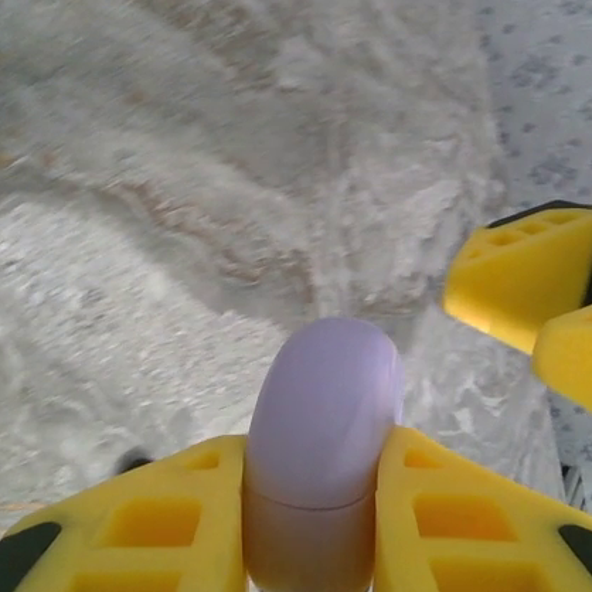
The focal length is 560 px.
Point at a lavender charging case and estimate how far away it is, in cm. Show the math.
Pixel: (325, 414)
Edge pixels: (246, 446), (377, 470)
Size in pixels = √((377 - 246)² + (470 - 446)²) = 133 px
True size ≈ 1.9 cm
Distance = focal length · true size / size in pixels = 560 · 1.9 / 133 = 8.0 cm
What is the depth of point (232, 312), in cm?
24.7
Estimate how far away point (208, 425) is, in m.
0.23
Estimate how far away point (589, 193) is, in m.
0.62
